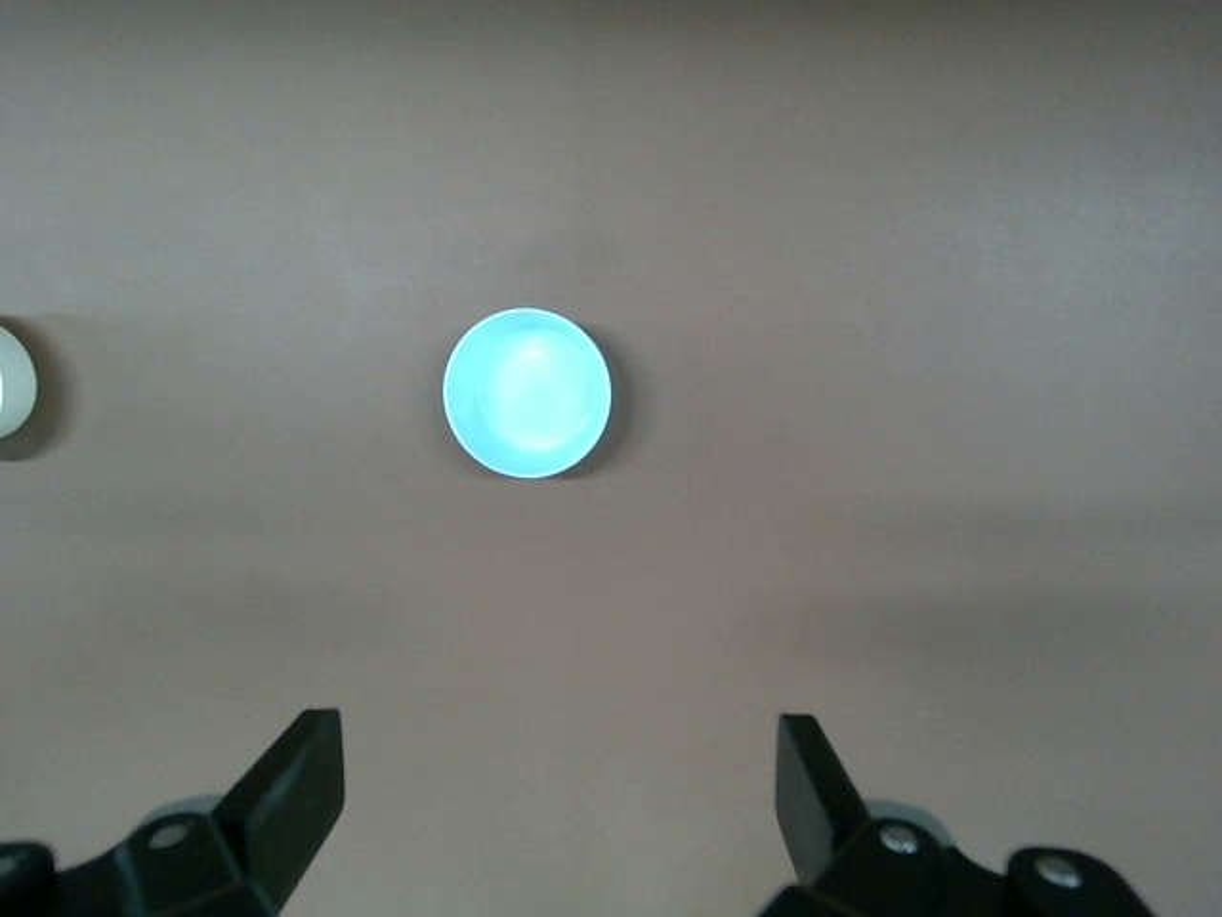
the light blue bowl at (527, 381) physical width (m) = 0.121
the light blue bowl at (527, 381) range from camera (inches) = 21.8
